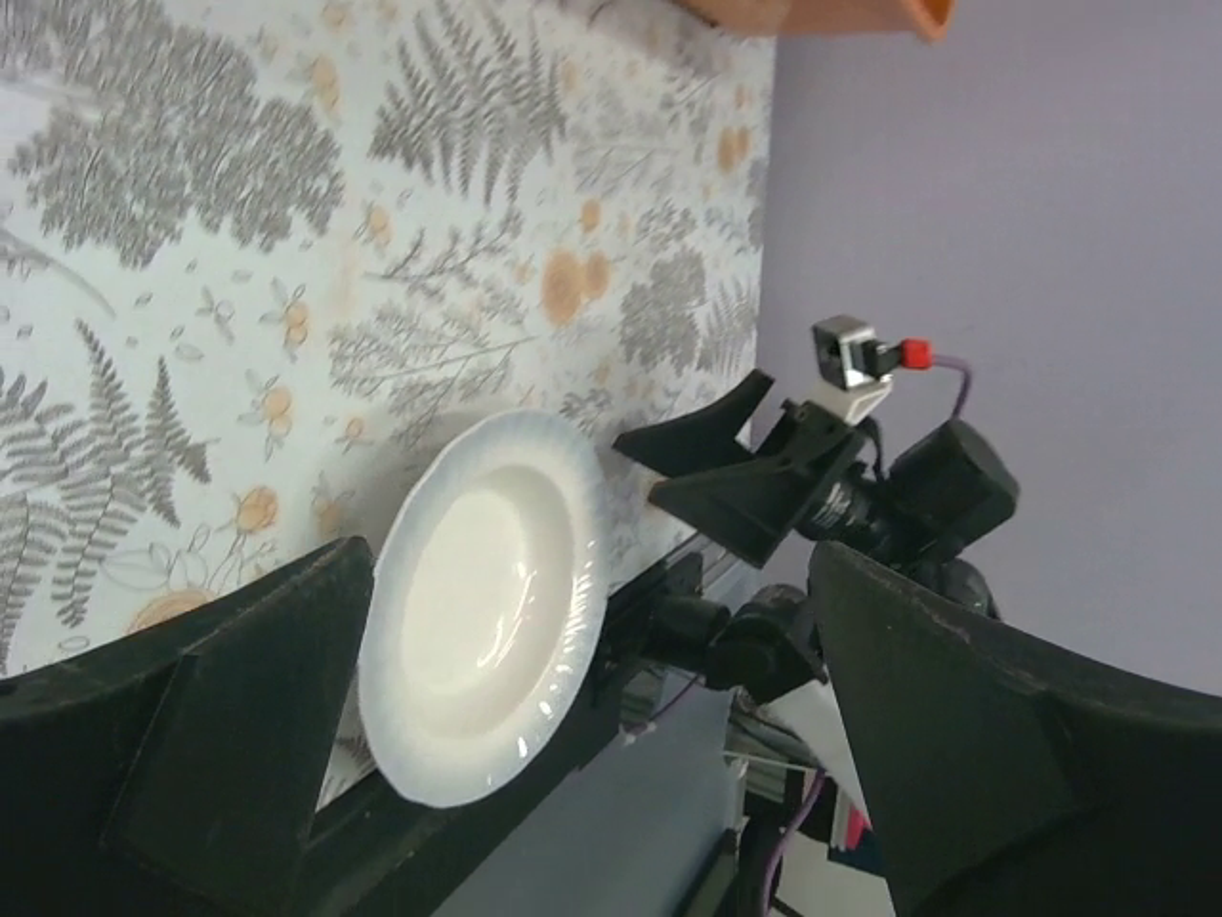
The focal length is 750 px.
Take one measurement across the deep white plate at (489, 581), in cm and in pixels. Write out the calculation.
Actual size ~ 20.2 cm
Edge pixels: (451, 805), (522, 410)
Size in pixels = sqrt((522 - 451)**2 + (805 - 410)**2) = 401 px
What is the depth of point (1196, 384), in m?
0.641
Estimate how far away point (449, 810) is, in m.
0.443
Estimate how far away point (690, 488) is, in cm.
43.4
